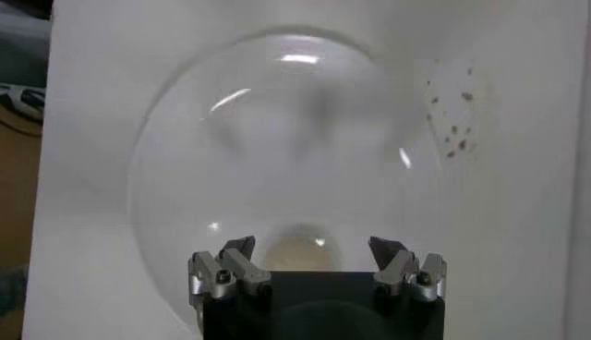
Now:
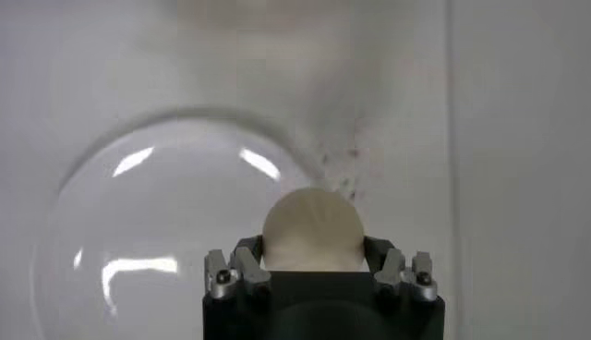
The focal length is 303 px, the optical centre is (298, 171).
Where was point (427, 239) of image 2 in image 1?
[538, 207]
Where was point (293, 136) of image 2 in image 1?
[401, 73]
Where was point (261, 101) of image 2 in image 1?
[370, 30]
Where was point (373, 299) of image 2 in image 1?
on the gripper
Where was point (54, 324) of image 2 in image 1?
[142, 249]
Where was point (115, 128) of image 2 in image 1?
[211, 48]
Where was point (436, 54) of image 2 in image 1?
out of view
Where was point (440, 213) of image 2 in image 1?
[558, 179]
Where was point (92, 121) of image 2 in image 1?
[188, 37]
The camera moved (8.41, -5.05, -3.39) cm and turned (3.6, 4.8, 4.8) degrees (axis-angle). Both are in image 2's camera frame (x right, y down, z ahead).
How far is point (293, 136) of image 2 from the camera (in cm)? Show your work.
In image 1: (401, 73)
Lens distortion: small
Corrected for the turn = (401, 73) rotated by (-3.6, -4.8, -4.8) degrees = (364, 89)
Shift in x = 364 - 293 = 71 px
Pixels from centre = 364 - 298 = 66 px
Depth = (focal length · move right - pixels from centre · move ahead) / shift = (303 · 8.41 - 66 · (-3.39)) / 71 = (2548.23 - (-223.74)) / 71 = 2771.97 / 71 = 39.0 cm
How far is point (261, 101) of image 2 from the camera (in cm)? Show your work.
In image 1: (370, 30)
Lens distortion: small
Corrected for the turn = (370, 30) rotated by (-3.6, -4.8, -4.8) degrees = (331, 50)
Shift in x = 331 - 261 = 70 px
Pixels from centre = 331 - 298 = 33 px
Depth = (focal length · move right - pixels from centre · move ahead) / shift = (303 · 8.41 - 33 · (-3.39)) / 70 = (2548.23 - (-111.87)) / 70 = 2660.1 / 70 = 38.0 cm
